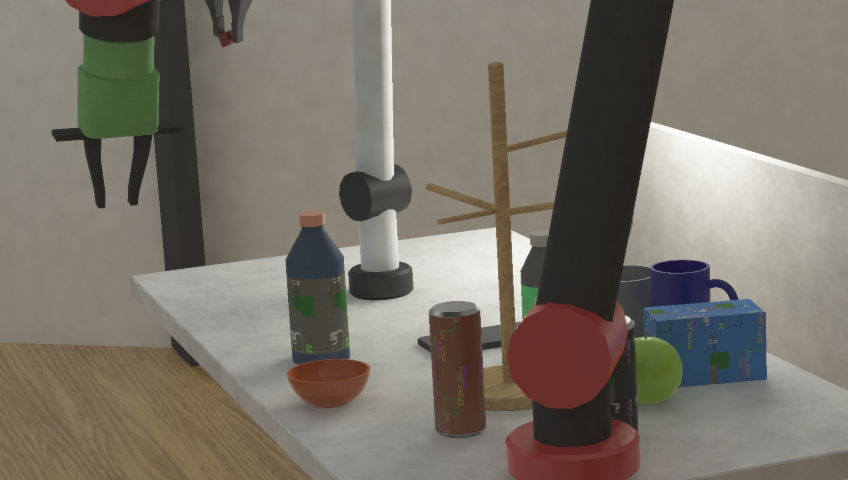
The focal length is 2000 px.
the box at (713,339) distance to camera: 7.2 feet
the can at (457,369) range from camera: 6.7 feet
camera-to-bowl at (329,381) distance: 7.3 feet
the bottle at (316,294) z-depth: 7.6 feet
depth at the spot at pixel (271,290): 8.9 feet
